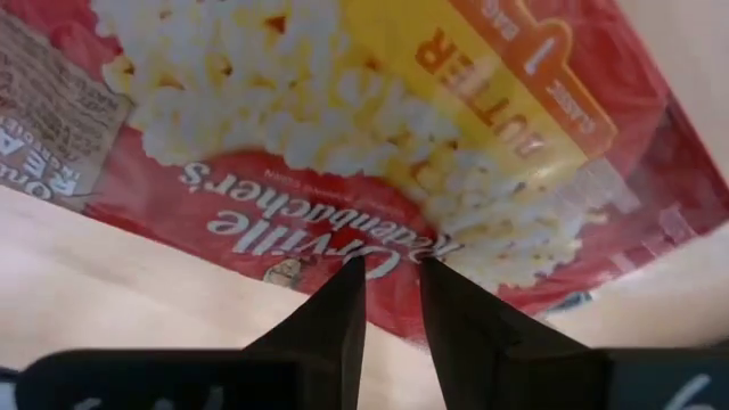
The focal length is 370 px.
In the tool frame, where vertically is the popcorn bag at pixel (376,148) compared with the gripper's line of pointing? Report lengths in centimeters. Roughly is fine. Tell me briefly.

4 cm up.

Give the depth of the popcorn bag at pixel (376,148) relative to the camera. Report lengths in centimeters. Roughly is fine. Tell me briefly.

8 cm, roughly.

